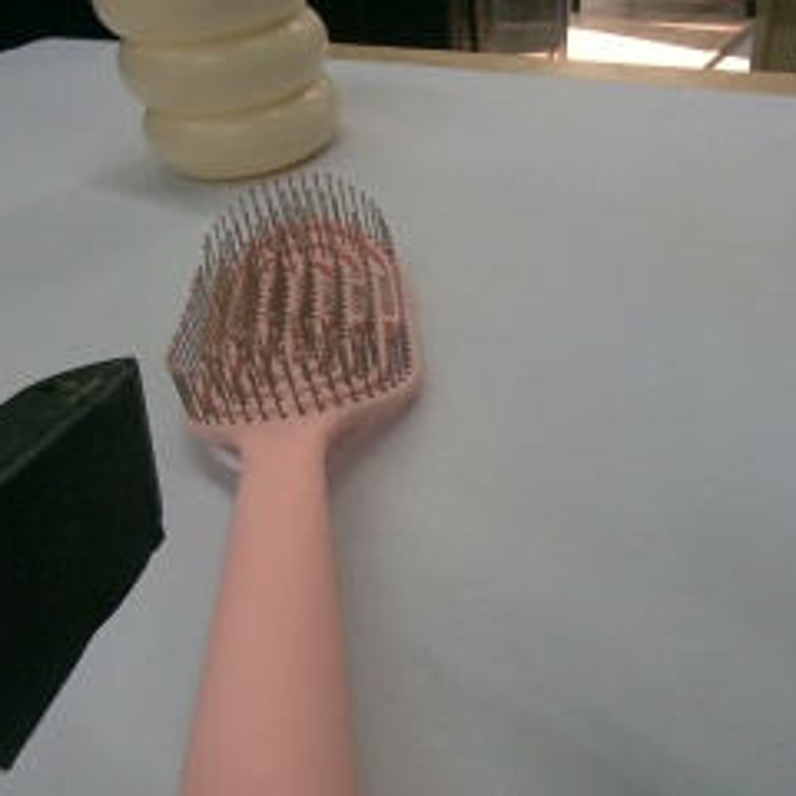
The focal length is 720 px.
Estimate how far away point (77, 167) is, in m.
0.404
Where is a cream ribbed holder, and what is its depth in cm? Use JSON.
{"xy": [230, 81], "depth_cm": 33.0}
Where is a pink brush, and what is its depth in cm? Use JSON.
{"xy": [293, 356], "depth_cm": 21.0}
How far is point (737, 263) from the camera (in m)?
0.254
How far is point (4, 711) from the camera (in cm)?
6.5
